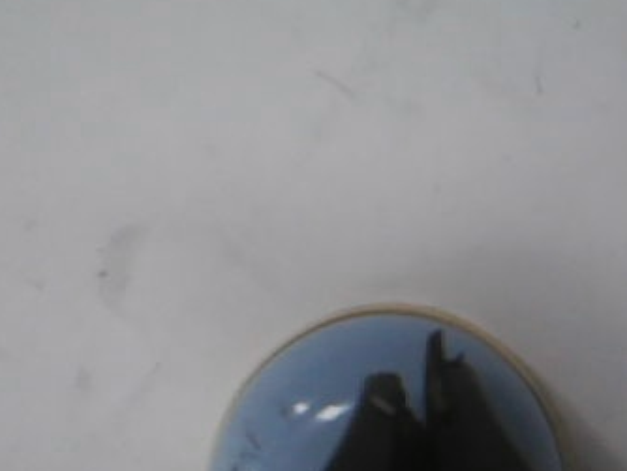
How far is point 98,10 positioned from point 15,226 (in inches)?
1.78

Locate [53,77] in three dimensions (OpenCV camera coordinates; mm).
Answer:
(-51, -31, 188)

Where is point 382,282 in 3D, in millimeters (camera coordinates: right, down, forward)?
(13, 9, 177)

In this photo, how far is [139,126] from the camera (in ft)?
0.606

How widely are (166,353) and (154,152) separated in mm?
39

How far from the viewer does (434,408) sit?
0.101 meters

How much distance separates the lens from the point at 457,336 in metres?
0.149

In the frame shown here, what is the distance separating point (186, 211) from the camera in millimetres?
182

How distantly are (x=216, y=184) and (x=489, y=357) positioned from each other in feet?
0.213

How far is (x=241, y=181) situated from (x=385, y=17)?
4.3 cm

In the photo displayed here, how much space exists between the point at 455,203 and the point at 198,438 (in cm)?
6.5

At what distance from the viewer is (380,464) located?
89 mm

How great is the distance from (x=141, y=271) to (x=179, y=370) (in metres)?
0.020

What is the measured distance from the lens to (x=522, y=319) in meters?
0.174

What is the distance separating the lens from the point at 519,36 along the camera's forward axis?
0.179 meters

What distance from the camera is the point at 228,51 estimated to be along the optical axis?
0.606ft

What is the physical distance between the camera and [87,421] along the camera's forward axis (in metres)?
0.180

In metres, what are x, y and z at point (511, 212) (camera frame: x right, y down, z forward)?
(0.038, -0.004, 0.176)
